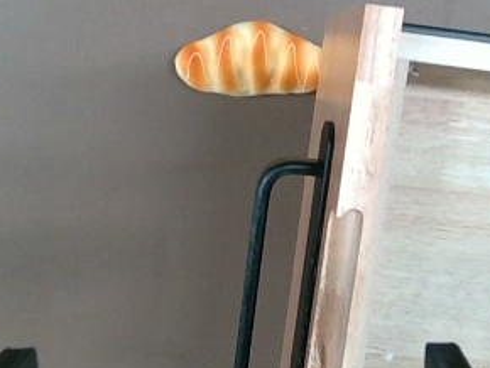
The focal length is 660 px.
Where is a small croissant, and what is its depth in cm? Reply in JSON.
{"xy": [245, 63], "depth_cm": 54.1}
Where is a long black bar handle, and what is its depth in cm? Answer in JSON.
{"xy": [244, 328], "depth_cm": 33.3}
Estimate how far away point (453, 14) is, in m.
0.581
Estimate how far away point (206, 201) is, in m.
0.590
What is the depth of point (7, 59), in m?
0.568
